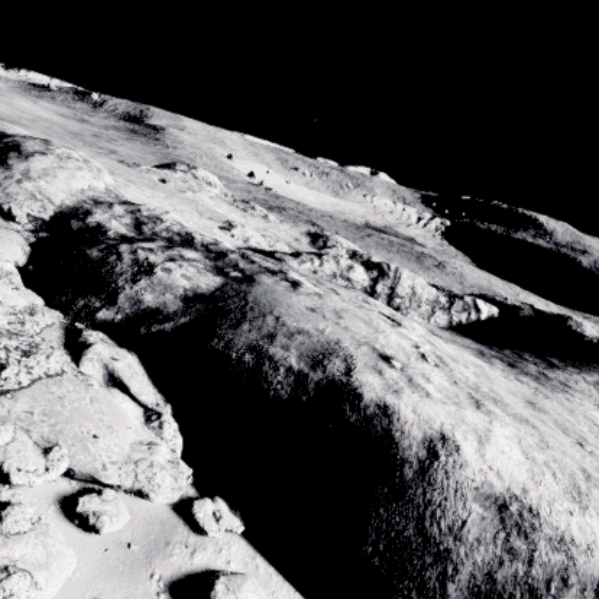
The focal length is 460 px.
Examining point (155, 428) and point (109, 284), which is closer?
point (155, 428)

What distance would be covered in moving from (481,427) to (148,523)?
496 centimetres

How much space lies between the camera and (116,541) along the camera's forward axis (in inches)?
172

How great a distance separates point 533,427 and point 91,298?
807 centimetres

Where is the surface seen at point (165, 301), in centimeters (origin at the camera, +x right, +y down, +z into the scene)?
(-219, 7, 748)

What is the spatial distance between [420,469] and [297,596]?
2.25 metres

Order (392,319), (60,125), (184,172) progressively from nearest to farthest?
(392,319) → (184,172) → (60,125)

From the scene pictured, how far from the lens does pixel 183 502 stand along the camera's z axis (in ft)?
17.8

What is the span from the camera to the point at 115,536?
14.5 feet

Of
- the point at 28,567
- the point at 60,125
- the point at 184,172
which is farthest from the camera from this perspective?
the point at 60,125

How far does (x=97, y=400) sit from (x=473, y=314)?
787 inches

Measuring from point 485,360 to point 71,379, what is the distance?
13.9m

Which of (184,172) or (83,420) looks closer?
(83,420)

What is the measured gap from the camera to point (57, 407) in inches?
193

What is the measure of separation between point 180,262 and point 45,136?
655 inches

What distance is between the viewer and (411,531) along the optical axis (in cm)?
570

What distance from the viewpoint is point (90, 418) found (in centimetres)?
504

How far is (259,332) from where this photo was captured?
7.22 meters

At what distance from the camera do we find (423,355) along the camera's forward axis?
9.11 m

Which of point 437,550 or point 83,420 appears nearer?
point 83,420

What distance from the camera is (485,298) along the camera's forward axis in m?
27.2

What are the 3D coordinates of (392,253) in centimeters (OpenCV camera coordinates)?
(971, -449, 5026)

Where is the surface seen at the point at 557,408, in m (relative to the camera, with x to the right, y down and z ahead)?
(7.02, 3.05, 12.79)
